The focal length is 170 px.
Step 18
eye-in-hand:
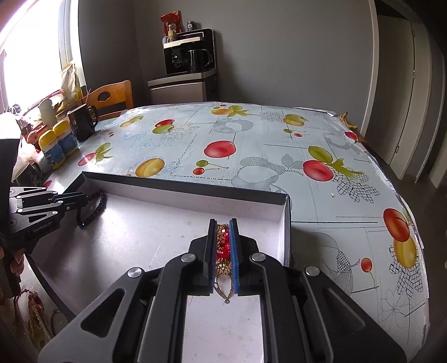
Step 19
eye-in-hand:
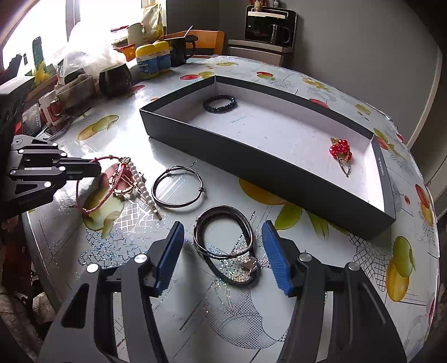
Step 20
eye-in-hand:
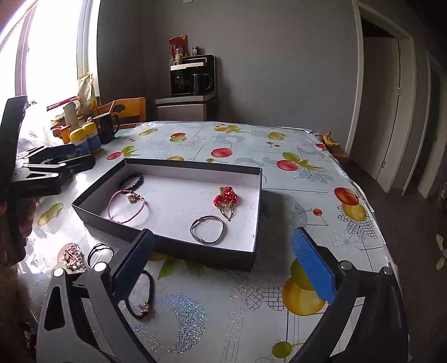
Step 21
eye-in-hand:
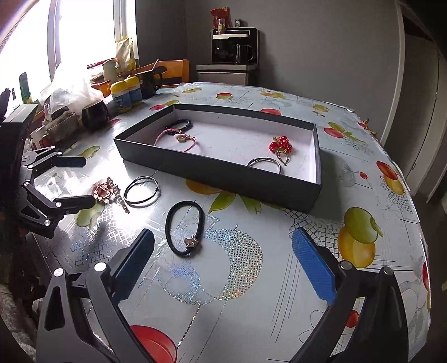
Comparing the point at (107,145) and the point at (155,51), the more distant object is the point at (155,51).
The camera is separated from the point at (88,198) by 0.150 m.
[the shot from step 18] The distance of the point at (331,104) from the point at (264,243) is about 1.391 m.
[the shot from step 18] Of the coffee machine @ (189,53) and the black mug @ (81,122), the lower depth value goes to the black mug.
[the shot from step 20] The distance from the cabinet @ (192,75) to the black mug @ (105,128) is 0.925 m.
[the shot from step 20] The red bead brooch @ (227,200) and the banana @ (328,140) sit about 1.126 m from each other.
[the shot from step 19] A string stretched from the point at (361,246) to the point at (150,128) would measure 0.267 m.
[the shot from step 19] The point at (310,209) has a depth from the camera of 0.138 m.
